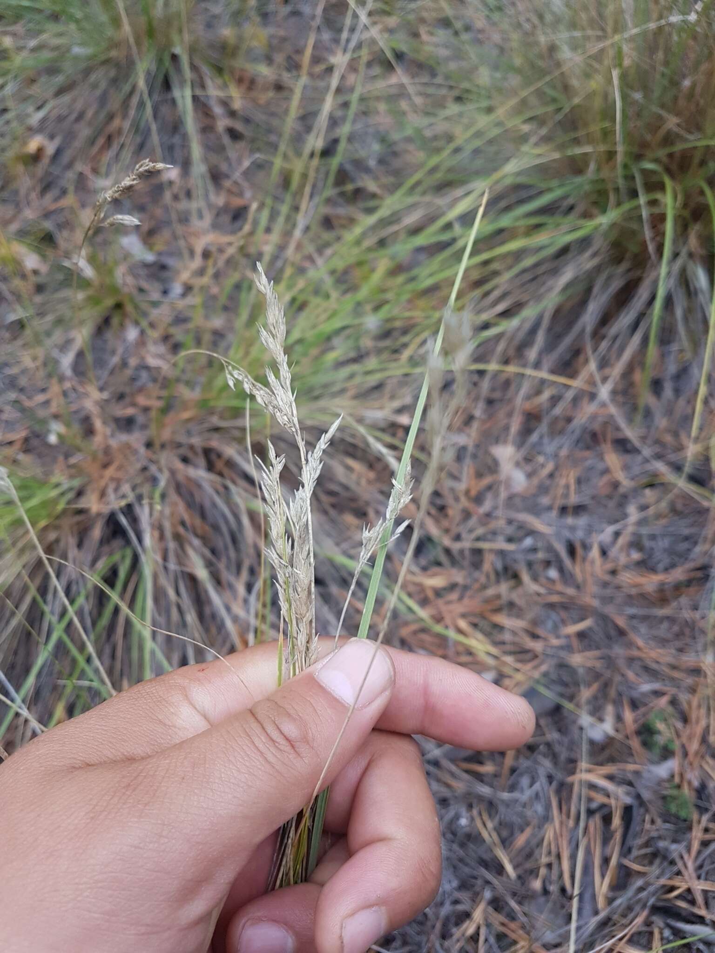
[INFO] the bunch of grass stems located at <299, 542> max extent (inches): 6.5
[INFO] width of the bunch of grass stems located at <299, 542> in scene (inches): 1.3
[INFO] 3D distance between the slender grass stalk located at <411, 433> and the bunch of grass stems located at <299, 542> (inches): 1.6
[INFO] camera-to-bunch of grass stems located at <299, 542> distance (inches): 7.4
